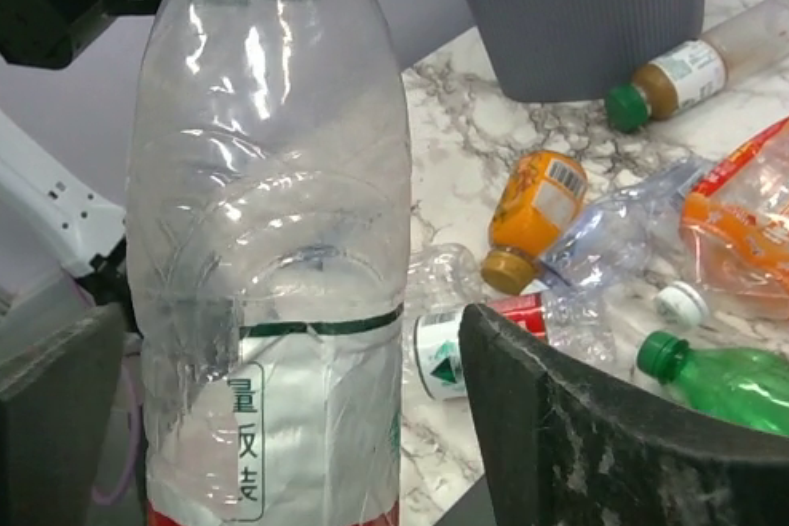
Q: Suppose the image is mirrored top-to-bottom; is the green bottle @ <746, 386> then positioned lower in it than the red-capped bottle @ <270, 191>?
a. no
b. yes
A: a.
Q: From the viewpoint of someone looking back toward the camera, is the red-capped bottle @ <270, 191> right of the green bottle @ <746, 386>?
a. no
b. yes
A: b.
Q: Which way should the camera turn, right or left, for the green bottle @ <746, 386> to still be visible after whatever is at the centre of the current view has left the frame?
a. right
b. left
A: a.
